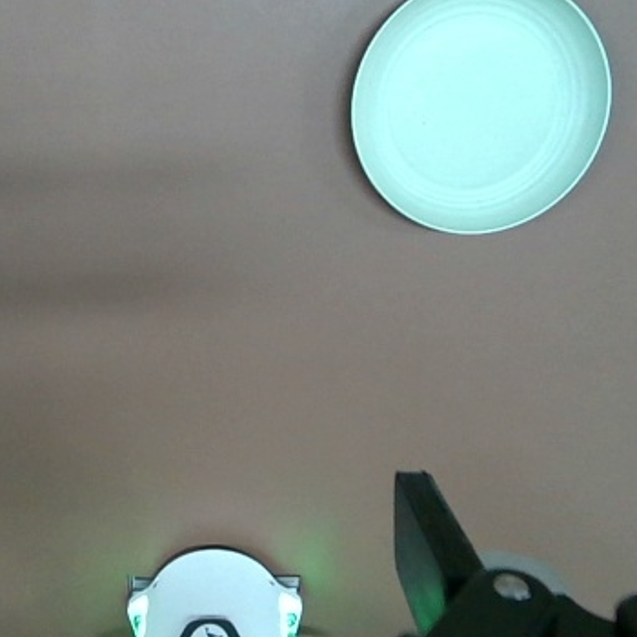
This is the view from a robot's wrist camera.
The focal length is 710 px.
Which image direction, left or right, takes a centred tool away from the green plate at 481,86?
left
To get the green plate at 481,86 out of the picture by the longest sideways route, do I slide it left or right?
left
